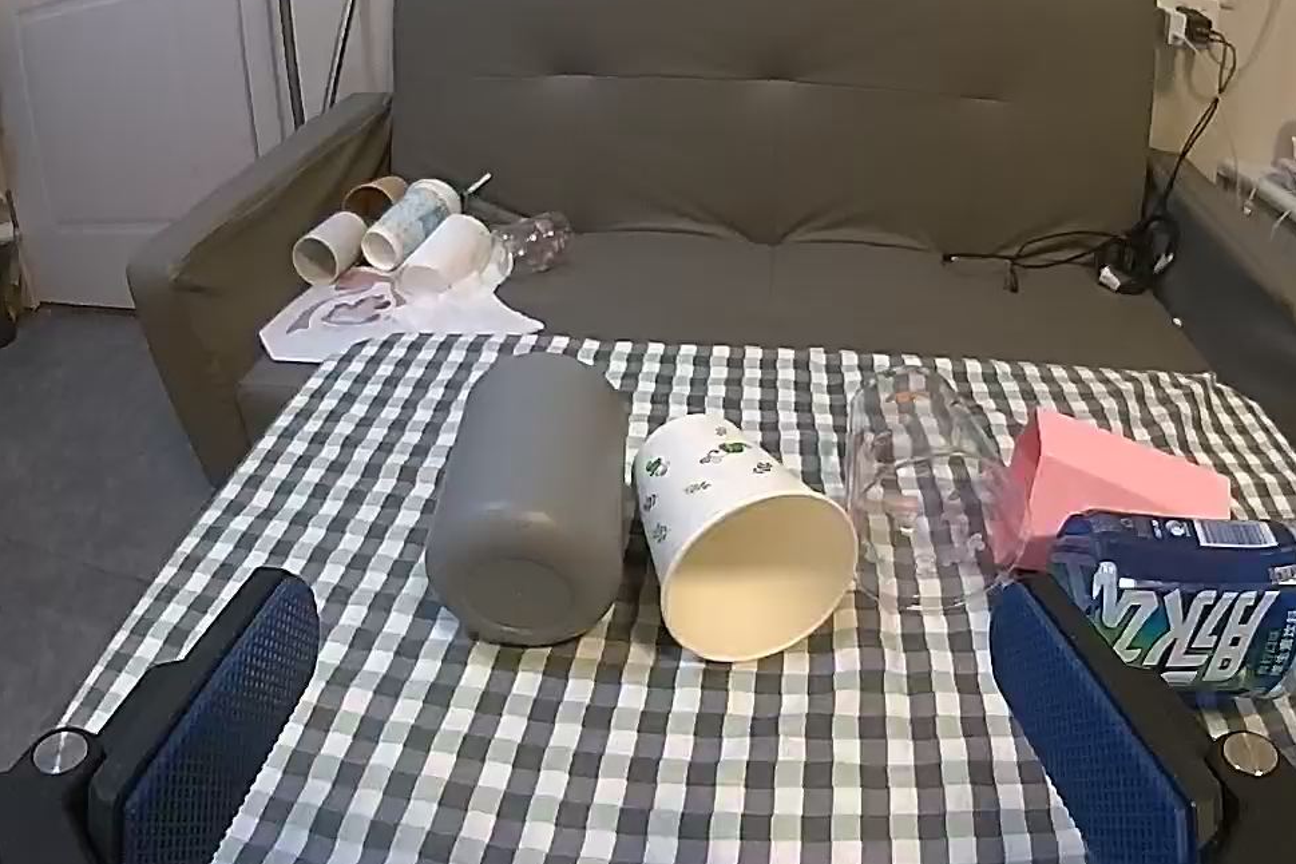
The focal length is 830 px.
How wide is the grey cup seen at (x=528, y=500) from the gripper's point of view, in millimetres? Roughly 69 mm
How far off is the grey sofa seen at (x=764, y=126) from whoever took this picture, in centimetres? Roughly 112.5 cm
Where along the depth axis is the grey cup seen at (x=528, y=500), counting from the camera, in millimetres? Roughly 268 mm
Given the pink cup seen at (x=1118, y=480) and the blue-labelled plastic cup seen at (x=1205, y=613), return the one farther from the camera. The pink cup
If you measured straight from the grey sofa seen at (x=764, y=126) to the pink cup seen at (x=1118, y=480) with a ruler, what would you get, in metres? Roughly 0.915 m
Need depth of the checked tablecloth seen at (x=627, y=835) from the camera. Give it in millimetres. Roughly 220 mm
